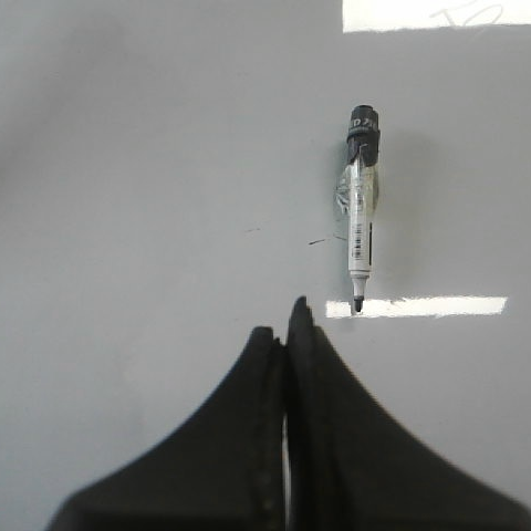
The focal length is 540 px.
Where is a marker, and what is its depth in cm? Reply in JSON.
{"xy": [361, 205], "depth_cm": 35.3}
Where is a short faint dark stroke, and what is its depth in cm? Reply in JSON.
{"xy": [318, 241], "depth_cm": 37.4}
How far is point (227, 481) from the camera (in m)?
0.061
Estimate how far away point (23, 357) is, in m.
0.361
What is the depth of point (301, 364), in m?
0.107
